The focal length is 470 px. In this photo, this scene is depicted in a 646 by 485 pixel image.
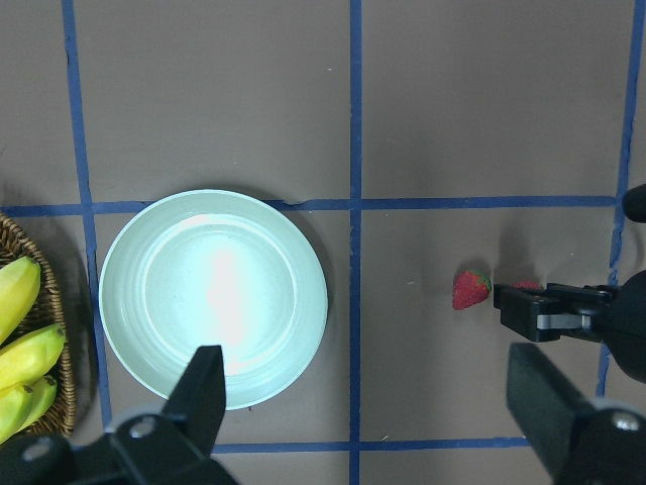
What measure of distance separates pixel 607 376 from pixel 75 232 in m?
0.516

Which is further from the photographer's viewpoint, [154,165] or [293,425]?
[293,425]

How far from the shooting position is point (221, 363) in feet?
0.471

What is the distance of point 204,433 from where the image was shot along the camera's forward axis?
0.406 feet

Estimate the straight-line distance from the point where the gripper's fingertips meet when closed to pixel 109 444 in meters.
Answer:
0.085

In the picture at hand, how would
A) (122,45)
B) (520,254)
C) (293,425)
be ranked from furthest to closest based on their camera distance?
(293,425), (520,254), (122,45)

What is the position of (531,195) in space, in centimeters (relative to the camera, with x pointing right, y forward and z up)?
(17.9, 42.1, 4.0)

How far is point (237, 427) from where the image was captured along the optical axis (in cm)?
45.8

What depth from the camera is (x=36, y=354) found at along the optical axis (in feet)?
1.228

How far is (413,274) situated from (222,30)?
0.877 ft

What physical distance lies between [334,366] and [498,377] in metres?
0.158

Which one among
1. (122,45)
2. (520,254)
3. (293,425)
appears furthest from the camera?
(293,425)

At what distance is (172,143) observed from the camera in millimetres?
409

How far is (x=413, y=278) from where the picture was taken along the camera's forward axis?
434 mm

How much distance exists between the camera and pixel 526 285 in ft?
1.415

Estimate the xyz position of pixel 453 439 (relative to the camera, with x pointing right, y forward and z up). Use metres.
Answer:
(0.120, 0.464, -0.195)

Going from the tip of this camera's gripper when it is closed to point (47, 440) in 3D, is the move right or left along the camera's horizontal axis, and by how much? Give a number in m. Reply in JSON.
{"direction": "left", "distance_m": 0.069}

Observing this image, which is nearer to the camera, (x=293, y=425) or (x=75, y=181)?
(x=75, y=181)

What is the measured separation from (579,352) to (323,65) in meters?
0.356

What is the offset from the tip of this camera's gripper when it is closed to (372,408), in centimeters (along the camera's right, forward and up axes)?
(2.9, 29.8, -12.4)

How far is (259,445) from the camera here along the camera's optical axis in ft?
1.514

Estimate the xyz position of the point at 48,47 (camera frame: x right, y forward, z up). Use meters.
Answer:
(-0.237, 0.394, 0.162)

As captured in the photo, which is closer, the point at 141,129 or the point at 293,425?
the point at 141,129

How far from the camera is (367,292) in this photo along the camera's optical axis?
0.436 meters

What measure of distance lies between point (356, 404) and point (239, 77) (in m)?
0.319

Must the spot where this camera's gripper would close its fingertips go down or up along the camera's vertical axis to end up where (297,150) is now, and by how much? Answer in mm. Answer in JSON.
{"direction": "up", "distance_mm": 118}

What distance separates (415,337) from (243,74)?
282mm
